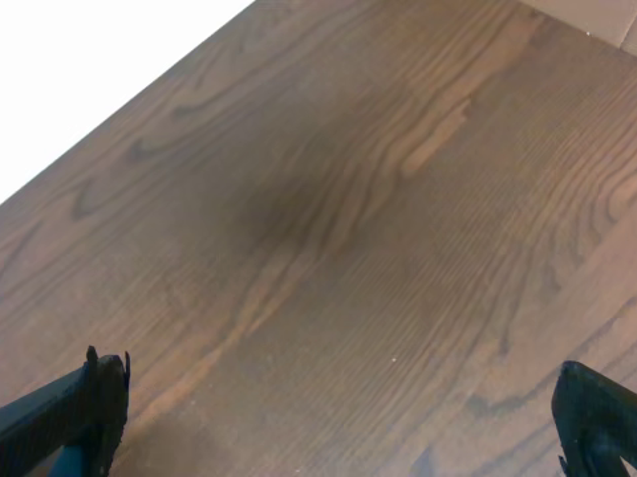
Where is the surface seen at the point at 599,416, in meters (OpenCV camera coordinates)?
(0.052, 0.033, 0.077)

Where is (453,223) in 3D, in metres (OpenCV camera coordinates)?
(0.134, -0.015, 0.419)

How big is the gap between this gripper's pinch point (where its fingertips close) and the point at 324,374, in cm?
30.6

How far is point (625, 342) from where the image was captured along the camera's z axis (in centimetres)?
34.9

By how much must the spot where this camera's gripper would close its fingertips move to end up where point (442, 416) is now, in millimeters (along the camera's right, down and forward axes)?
(100, 115, 261)

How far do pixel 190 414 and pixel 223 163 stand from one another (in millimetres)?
268

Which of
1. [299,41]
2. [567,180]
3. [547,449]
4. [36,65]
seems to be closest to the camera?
[547,449]

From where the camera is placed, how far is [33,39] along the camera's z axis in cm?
45.1

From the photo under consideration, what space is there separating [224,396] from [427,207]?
10.47 inches

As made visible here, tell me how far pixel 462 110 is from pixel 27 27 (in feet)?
1.495

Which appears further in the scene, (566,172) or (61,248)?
(61,248)

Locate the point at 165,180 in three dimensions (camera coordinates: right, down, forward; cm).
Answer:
(-17.7, -6.7, 50.8)

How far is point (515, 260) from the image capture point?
1.291ft

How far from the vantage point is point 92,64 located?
50.6 cm

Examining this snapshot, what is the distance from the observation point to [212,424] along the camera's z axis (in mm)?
391

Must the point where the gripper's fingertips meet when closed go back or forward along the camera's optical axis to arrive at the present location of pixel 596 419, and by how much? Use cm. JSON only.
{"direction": "back", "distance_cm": 1.7}

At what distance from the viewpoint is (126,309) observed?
0.453 metres

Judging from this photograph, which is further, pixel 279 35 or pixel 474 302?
pixel 279 35

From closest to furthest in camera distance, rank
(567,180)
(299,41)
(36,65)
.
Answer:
(567,180)
(36,65)
(299,41)

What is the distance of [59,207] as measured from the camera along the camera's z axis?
20.62 inches

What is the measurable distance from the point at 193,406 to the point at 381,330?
186 millimetres

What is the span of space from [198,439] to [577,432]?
0.370 metres

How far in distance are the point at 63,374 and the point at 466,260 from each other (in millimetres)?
412

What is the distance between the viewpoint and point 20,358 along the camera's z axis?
1.493ft

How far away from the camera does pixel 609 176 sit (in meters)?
0.407

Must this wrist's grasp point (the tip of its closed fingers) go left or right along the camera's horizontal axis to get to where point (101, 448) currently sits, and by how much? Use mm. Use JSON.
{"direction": "left", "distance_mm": 48}

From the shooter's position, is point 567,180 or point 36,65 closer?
point 567,180
